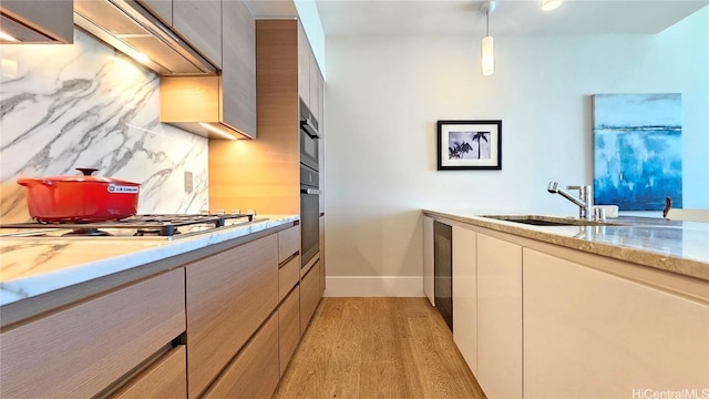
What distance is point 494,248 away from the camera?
1.33m

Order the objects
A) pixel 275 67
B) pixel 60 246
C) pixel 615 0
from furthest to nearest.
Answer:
pixel 615 0, pixel 275 67, pixel 60 246

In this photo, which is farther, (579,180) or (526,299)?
(579,180)

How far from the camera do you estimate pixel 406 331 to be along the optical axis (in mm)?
2387

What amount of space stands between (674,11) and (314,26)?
3042 millimetres

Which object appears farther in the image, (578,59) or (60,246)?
(578,59)

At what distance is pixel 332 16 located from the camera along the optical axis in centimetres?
293

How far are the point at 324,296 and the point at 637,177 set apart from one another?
3176mm

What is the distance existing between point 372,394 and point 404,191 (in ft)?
6.60

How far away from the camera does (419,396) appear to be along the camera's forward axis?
63.8 inches

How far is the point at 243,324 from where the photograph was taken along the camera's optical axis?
1.10 metres

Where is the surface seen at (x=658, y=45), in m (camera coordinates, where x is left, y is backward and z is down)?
(-2.92, -3.27, -1.48)

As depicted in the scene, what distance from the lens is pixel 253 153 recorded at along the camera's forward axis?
209cm

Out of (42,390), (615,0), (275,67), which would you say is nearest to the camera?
(42,390)

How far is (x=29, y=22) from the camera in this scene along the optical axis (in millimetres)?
689

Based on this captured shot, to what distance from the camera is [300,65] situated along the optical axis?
215 centimetres

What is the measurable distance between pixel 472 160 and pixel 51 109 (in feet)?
10.0

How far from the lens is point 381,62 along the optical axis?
3334mm

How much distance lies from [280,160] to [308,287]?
90 centimetres

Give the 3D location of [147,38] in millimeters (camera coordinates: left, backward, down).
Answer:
(729, -1199, -569)

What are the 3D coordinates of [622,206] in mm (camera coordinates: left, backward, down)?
(-2536, -3223, 68)

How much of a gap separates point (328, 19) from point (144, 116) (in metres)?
2.04

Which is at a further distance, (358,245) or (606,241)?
(358,245)
